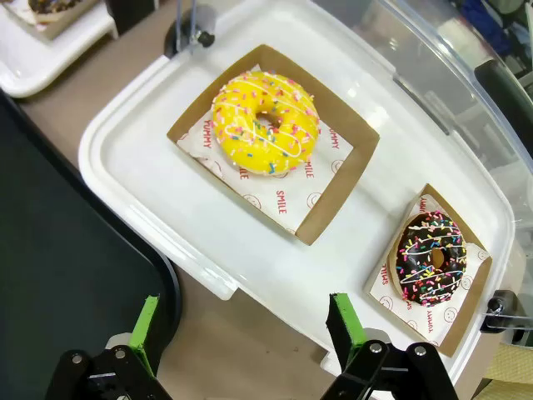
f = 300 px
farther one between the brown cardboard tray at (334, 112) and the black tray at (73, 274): brown cardboard tray
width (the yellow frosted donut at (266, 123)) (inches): 3.4
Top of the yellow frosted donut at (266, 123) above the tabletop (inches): 1.6
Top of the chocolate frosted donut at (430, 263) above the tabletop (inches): 1.6
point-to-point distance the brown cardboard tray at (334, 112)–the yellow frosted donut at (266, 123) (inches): 2.7
